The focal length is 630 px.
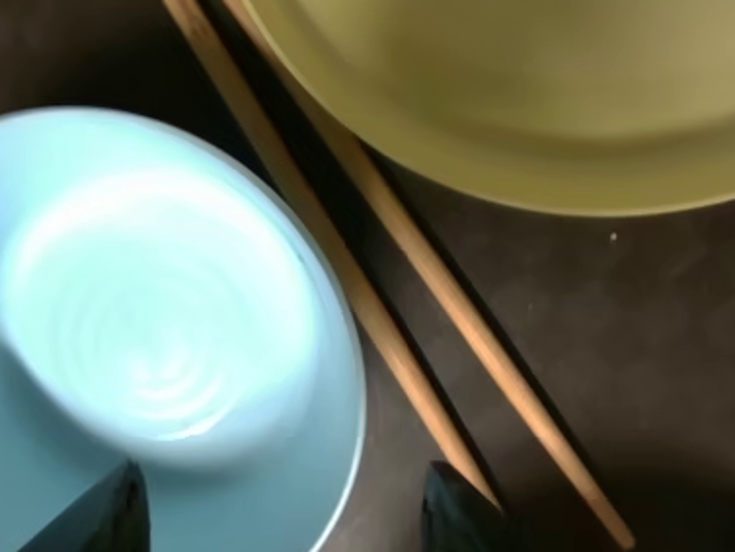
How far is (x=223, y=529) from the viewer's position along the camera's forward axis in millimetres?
160

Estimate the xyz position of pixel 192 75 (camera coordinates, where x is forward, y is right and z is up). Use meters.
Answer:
(0.162, -0.046, 0.053)

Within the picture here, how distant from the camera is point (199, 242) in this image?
0.17 meters

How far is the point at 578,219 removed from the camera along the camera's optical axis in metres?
0.17

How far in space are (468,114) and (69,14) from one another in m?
0.11

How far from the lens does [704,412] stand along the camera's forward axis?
18.0cm

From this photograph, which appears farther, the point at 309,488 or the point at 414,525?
the point at 414,525

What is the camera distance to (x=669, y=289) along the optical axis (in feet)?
0.57

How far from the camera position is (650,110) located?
166 mm

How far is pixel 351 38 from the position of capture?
0.524 feet

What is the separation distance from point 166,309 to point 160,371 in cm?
1.8

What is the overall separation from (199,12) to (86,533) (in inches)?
5.18

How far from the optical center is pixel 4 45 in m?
0.16

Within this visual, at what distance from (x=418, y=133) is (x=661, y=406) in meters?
0.10

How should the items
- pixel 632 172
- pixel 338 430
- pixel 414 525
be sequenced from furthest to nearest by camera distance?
pixel 414 525
pixel 632 172
pixel 338 430

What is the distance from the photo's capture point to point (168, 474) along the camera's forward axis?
176mm

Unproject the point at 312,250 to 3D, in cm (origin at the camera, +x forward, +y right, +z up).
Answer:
(12.6, -1.1, 0.5)

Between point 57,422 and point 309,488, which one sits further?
point 57,422

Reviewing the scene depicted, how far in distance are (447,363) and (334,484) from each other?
53 mm

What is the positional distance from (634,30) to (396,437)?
120 millimetres

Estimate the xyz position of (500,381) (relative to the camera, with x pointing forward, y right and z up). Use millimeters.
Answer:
(175, 34, -28)

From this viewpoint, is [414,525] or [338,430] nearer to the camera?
[338,430]

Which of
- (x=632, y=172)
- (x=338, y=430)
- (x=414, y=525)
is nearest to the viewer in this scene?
(x=338, y=430)
